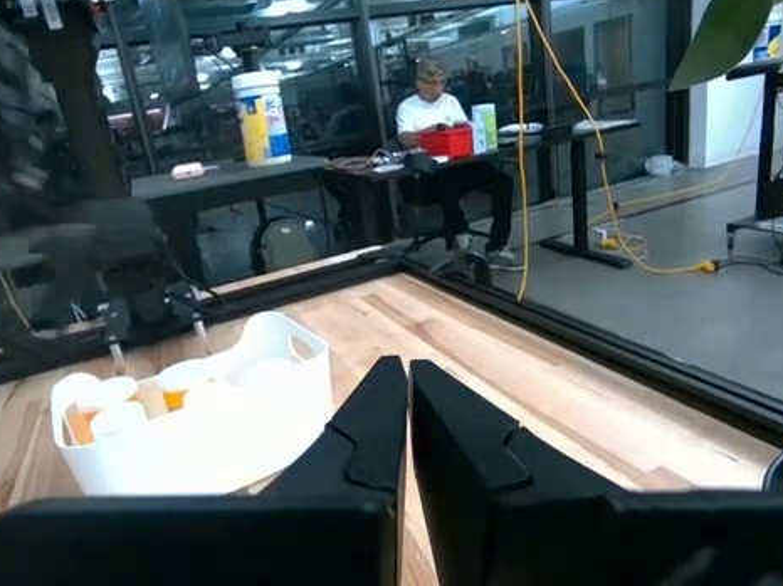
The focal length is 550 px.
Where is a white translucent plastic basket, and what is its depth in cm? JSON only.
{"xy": [214, 445], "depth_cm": 37.7}
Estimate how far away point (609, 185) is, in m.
3.85
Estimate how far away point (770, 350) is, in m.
1.95
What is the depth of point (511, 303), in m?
0.63
